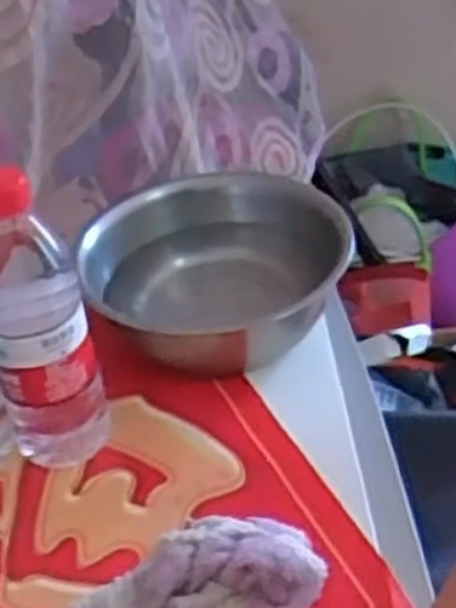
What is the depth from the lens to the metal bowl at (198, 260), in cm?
70.0
